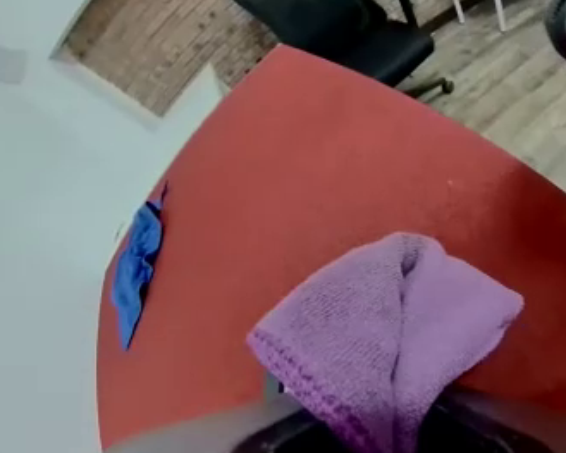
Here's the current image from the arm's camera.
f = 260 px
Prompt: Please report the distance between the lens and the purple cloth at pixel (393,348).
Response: It's 8.0 cm away.

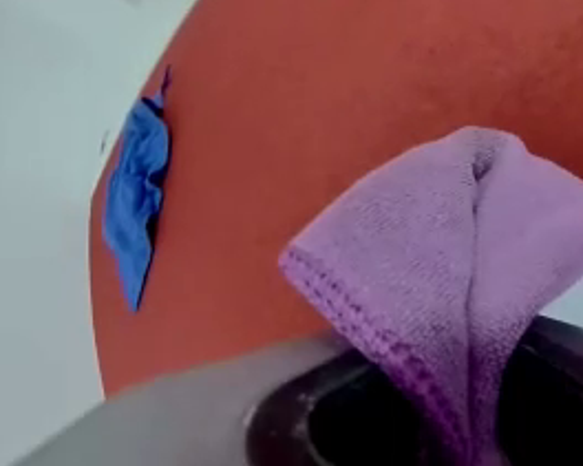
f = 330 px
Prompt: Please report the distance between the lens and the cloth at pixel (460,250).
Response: It's 8.7 cm away.

